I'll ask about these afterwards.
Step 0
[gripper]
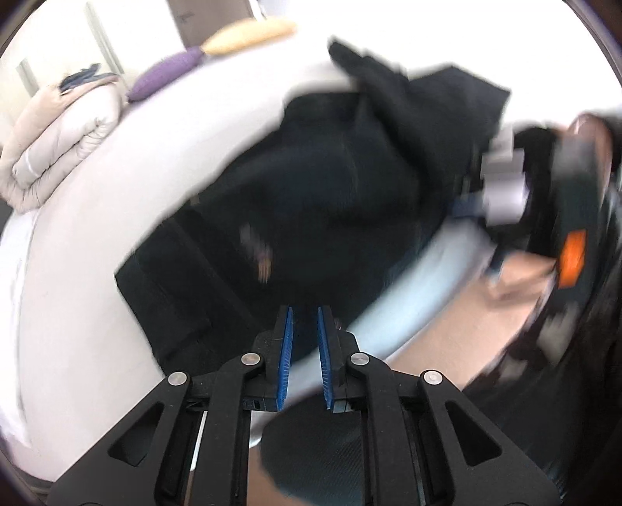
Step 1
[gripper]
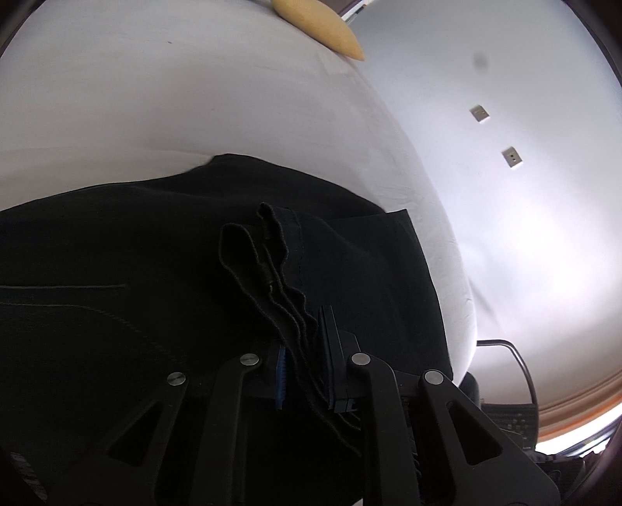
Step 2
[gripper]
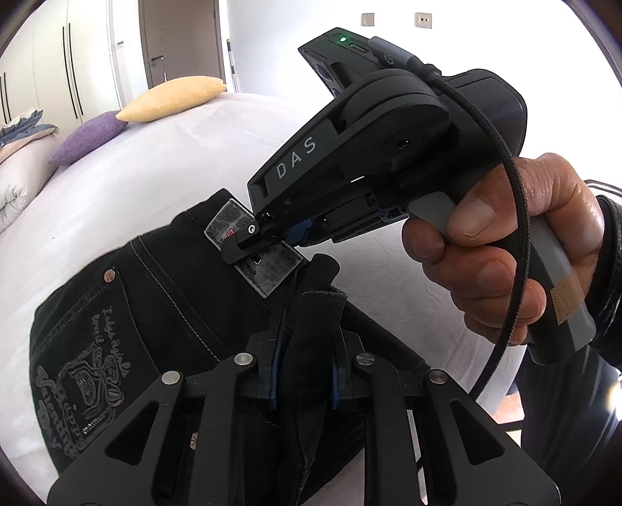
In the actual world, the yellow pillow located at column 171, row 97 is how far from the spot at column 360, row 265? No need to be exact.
About 0.89 m.
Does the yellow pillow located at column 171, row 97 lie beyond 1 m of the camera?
No.
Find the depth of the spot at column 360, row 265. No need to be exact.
About 0.17 m.
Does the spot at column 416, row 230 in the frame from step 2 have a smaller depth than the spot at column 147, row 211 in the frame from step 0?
Yes.
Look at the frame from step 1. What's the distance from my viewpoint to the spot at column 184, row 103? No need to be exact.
About 0.20 m.
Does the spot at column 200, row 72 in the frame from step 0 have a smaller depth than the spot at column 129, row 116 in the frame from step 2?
No.
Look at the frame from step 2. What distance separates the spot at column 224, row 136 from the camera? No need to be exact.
About 0.37 m.
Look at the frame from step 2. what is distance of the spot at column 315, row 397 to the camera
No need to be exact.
About 0.08 m.
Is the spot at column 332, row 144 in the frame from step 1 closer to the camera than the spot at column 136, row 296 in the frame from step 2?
No.
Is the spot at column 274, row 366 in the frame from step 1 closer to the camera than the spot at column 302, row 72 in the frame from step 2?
Yes.
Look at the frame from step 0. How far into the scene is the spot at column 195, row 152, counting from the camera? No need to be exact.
About 0.37 m.
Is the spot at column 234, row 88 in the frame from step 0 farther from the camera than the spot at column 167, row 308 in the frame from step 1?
Yes.
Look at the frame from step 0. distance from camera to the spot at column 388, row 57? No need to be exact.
About 0.50 m.
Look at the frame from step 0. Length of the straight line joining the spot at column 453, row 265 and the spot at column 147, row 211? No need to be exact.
About 0.41 m.
